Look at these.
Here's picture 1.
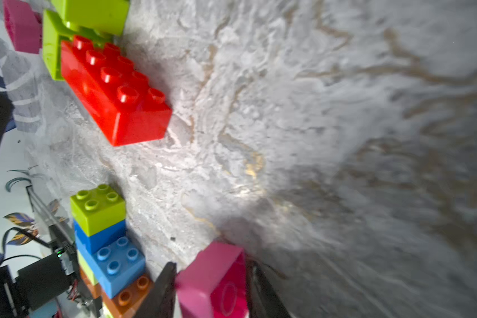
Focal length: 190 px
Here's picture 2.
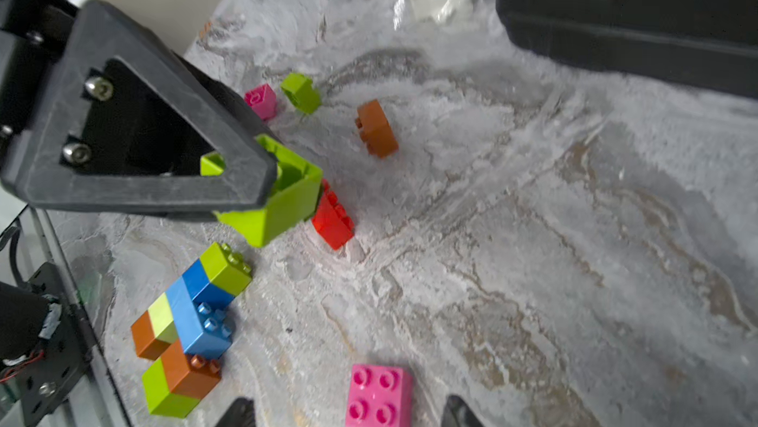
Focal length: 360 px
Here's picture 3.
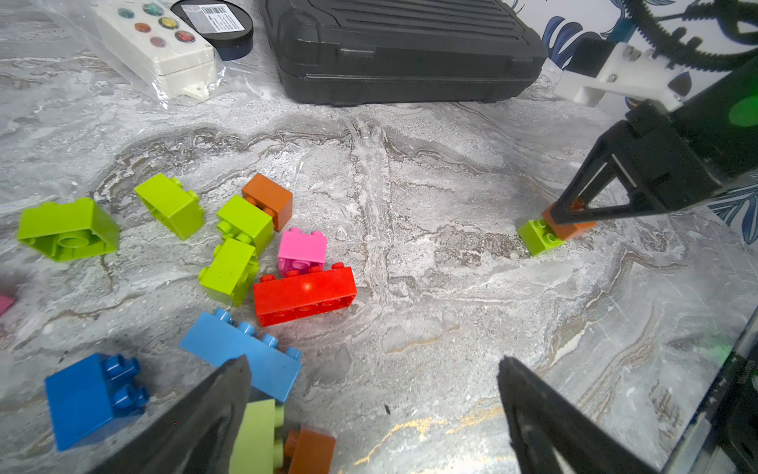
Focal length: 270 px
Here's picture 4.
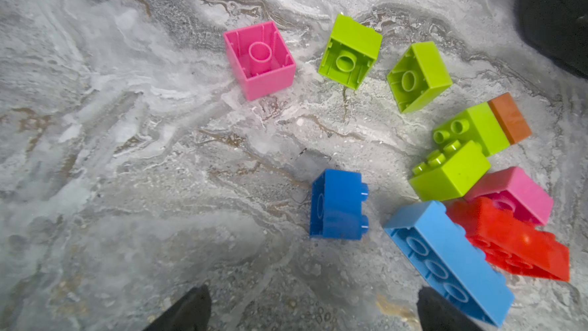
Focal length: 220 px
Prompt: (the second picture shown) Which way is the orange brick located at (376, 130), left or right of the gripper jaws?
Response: Right

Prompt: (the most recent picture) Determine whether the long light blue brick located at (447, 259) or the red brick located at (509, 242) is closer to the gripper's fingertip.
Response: The long light blue brick

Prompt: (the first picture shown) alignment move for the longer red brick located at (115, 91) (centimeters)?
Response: 4.7 centimeters left, 7.7 centimeters up

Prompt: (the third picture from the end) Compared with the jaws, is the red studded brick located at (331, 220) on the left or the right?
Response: Left

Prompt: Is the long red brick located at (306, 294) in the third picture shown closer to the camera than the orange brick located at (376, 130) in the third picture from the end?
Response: Yes

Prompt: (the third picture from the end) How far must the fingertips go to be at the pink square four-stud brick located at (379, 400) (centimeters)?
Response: 11.7 centimeters

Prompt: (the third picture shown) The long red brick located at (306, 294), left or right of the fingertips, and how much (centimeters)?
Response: 4.3 centimeters left

